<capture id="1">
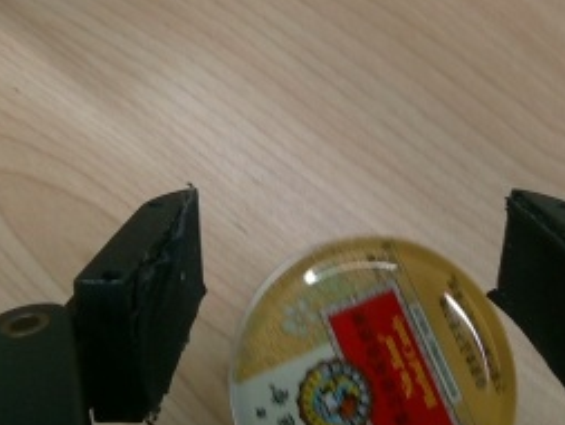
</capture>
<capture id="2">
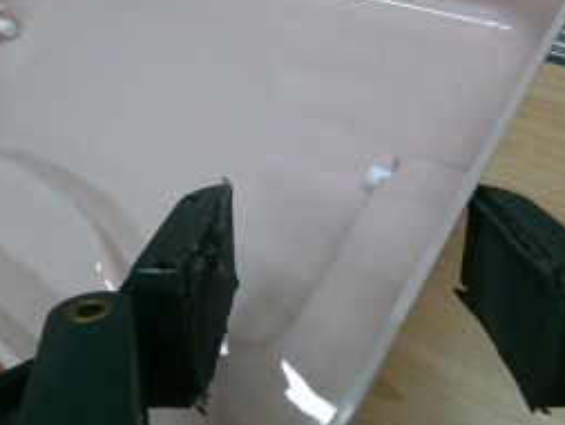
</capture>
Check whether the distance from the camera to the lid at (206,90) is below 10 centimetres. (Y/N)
N
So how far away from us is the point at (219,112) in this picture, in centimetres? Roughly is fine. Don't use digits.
Seventeen centimetres
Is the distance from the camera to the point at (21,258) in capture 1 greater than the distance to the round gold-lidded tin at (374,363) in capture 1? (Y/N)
Y
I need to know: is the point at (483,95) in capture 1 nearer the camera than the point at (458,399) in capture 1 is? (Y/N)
N
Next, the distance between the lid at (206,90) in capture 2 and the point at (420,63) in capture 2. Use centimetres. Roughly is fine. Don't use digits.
Eight centimetres
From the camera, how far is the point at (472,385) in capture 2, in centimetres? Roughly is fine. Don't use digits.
Eighteen centimetres
